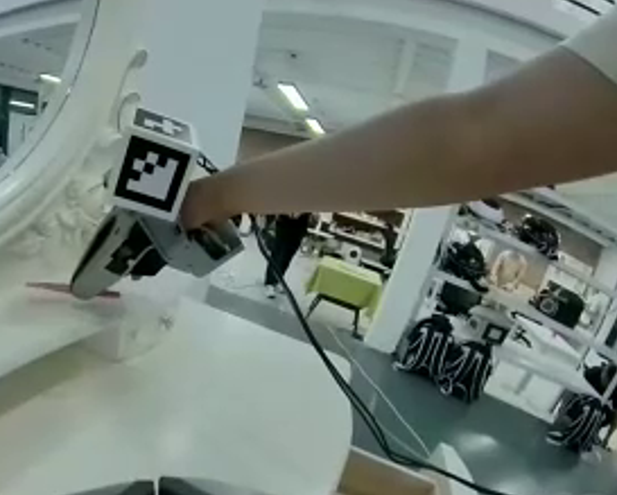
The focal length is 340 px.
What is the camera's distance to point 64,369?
31.5 cm

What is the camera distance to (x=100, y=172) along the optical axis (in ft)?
1.313

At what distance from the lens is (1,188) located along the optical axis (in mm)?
257

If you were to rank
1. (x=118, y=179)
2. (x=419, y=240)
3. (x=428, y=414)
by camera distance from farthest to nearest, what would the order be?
(x=419, y=240)
(x=428, y=414)
(x=118, y=179)

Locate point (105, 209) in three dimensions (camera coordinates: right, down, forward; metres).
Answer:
(-0.265, -0.062, 0.408)

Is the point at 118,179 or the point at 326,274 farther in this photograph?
the point at 326,274

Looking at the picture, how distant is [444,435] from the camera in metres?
1.908

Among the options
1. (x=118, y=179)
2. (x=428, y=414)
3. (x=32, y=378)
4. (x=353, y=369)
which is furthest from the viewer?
(x=353, y=369)

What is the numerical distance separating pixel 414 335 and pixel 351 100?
354.4cm

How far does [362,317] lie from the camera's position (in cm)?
369.7

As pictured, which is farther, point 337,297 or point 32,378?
point 337,297

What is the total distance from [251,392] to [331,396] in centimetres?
12.8

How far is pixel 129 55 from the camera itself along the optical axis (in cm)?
39.5

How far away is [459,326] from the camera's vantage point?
284.2 centimetres

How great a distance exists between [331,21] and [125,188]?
3.162 meters

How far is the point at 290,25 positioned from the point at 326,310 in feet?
9.073

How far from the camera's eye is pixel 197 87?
0.665 metres

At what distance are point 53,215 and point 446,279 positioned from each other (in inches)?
110.74

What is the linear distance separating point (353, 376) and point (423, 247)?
1.088m

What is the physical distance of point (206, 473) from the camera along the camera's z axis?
271 millimetres

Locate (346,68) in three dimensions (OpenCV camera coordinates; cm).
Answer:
(54.5, -203.7, 408.5)

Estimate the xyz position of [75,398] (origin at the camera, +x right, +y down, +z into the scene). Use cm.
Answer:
(-23.9, 16.3, 28.2)
